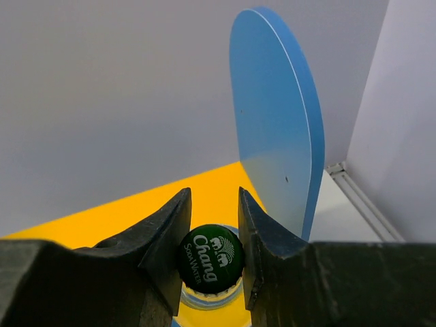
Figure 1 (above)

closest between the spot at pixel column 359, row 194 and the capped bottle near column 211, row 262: the capped bottle near column 211, row 262
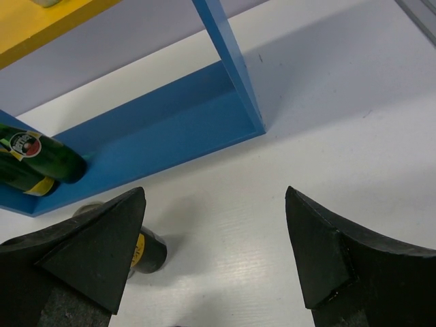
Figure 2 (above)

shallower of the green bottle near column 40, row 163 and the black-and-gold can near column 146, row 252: the black-and-gold can
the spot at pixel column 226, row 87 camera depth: 49 centimetres
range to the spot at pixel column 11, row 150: 44 centimetres
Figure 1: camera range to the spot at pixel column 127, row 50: 43 centimetres
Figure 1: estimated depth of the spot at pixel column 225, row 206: 40 centimetres
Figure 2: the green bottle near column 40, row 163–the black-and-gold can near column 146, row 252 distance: 28 centimetres
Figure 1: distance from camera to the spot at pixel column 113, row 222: 40 centimetres
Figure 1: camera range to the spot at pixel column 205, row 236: 11 centimetres
